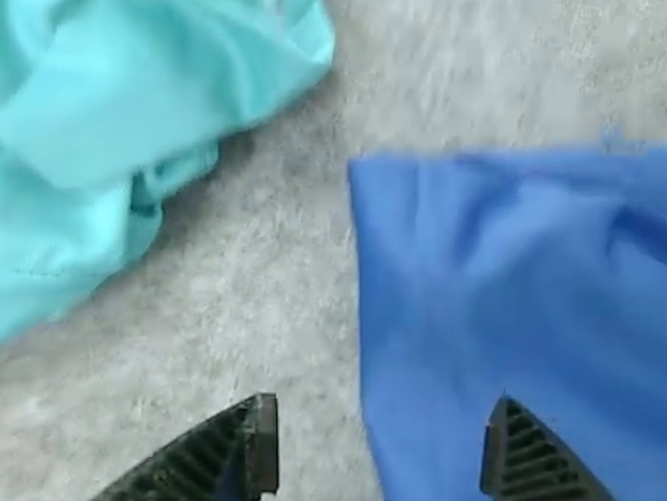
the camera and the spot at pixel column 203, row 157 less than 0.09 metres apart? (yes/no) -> no
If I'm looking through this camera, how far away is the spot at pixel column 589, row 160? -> 21.1 centimetres
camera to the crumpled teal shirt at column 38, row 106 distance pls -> 14.8 centimetres
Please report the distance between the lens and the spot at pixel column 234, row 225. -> 20.5 centimetres
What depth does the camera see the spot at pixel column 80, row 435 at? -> 20.2 centimetres
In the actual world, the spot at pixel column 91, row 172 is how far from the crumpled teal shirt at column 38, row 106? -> 1.9 centimetres
